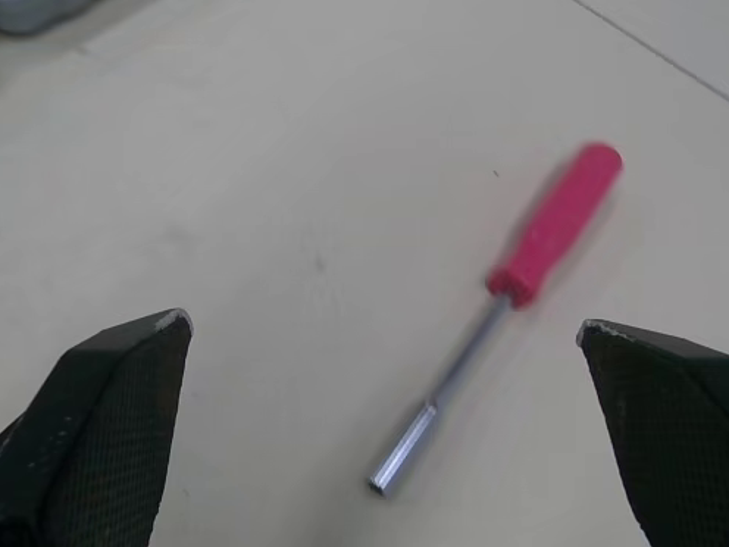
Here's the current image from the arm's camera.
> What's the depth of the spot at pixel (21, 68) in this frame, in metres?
Around 0.208 metres.
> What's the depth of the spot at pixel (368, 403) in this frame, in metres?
Around 0.178 metres.
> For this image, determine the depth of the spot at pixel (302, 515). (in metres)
Around 0.157 metres.
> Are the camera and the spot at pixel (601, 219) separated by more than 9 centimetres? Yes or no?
Yes.
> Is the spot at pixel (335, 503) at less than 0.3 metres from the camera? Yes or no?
Yes.
